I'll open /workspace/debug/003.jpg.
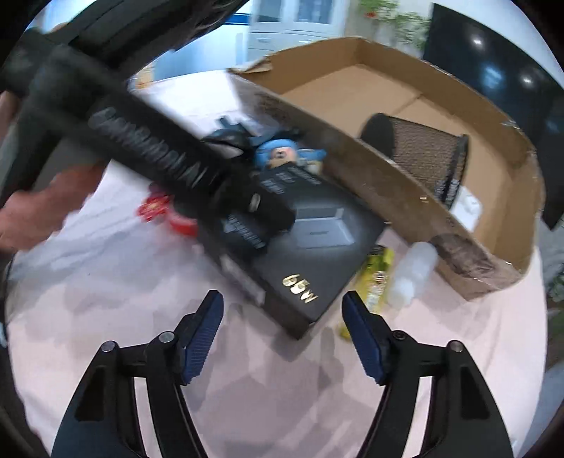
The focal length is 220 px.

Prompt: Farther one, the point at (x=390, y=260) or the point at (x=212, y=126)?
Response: the point at (x=212, y=126)

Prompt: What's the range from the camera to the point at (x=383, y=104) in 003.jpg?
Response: ~248 millimetres

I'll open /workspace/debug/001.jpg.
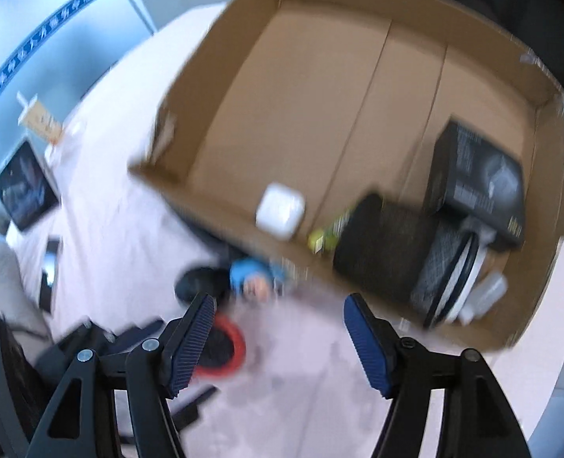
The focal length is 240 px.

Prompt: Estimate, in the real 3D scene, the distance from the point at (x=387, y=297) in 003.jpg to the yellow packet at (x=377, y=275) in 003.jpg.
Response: ~18 millimetres

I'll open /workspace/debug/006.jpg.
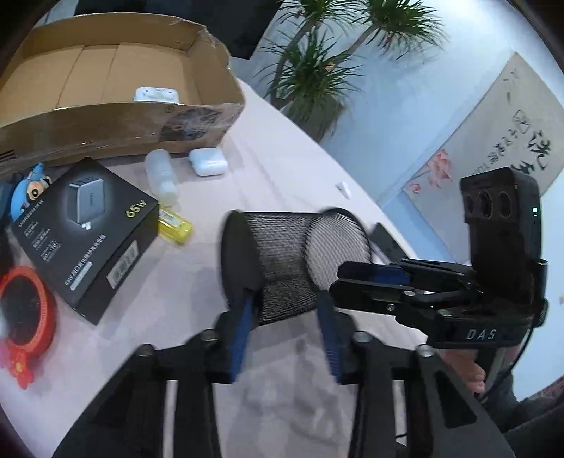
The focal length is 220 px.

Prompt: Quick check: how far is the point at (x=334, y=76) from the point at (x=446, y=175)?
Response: ~1031 millimetres

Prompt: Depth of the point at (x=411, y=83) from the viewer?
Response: ~1053 millimetres

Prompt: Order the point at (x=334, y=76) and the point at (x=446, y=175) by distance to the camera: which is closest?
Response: the point at (x=334, y=76)

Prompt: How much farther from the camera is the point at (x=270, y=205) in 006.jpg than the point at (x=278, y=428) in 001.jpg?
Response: 151 millimetres

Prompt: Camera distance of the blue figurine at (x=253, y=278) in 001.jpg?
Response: ~207 millimetres

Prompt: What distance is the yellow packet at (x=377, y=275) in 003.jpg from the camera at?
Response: ~146 millimetres

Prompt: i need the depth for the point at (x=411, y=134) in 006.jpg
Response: ~1233 millimetres

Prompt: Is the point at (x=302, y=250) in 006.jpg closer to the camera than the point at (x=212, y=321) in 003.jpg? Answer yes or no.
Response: no

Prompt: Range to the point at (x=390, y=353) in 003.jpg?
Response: ~64 millimetres

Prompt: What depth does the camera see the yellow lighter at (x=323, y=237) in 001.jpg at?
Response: ~216 millimetres

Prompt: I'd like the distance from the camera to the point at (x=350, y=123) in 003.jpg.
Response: ~236 millimetres

